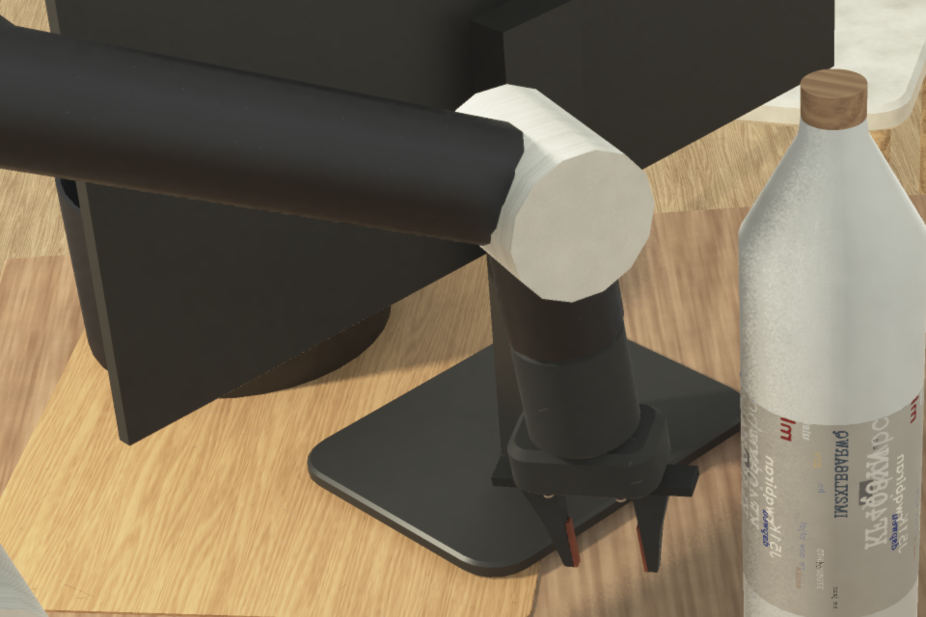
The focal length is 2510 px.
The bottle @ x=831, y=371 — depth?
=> From the look of it, the bottle @ x=831, y=371 is 1.16 metres from the camera.
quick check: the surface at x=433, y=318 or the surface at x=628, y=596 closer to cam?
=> In this photo, of the surface at x=433, y=318 and the surface at x=628, y=596, the one closer to the camera is the surface at x=628, y=596.
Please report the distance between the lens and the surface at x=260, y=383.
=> The surface at x=260, y=383 is at a depth of 1.51 metres.
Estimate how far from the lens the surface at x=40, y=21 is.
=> From the look of it, the surface at x=40, y=21 is 3.88 metres from the camera.
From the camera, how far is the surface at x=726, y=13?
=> Relative to the camera, the surface at x=726, y=13 sits at a depth of 1.43 metres.
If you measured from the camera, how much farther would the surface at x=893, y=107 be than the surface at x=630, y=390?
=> From the viewpoint, the surface at x=893, y=107 is farther than the surface at x=630, y=390 by approximately 1.34 metres.
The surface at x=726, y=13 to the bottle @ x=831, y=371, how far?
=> A string stretched from the surface at x=726, y=13 to the bottle @ x=831, y=371 would measure 0.34 metres.
